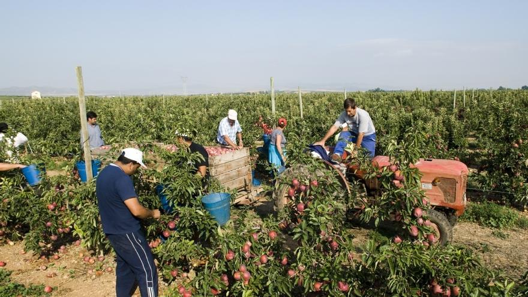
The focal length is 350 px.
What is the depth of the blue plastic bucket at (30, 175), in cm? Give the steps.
Edge pixels: (27, 165), (37, 185)
Real span ~ 32.5 cm
Span in the image = sqrt((37 - 27)**2 + (185 - 165)**2) = 22 px
Distance = focal length * real span / span in the image = 350 * 32.5 / 22 = 517.0 cm
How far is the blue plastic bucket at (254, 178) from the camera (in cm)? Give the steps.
Edge pixels: (254, 170), (256, 186)
Real span ~ 33.4 cm
Span in the image = sqrt((256 - 254)**2 + (186 - 170)**2) = 16 px
Distance = focal length * real span / span in the image = 350 * 33.4 / 16 = 730.6 cm
